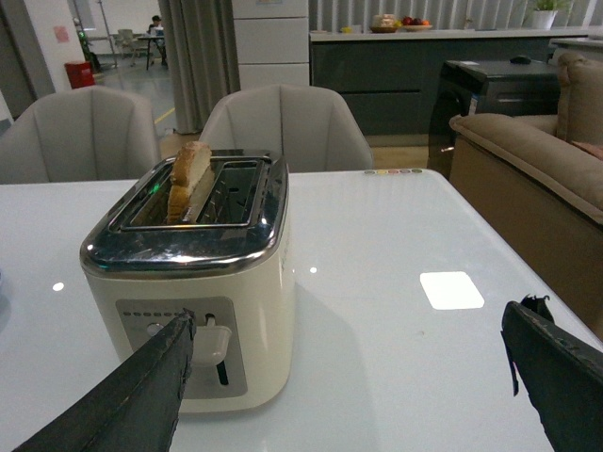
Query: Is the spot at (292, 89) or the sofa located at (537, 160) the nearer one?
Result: The spot at (292, 89)
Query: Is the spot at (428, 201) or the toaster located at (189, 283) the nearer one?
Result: The toaster located at (189, 283)
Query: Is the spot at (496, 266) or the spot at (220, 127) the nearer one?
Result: The spot at (496, 266)
